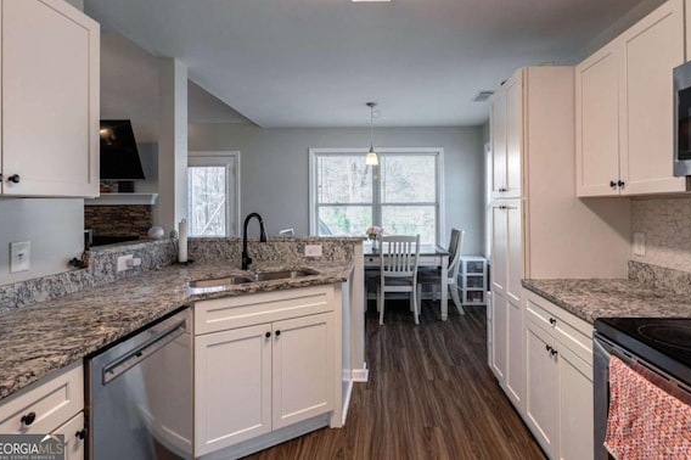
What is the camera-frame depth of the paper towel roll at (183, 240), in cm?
245.7
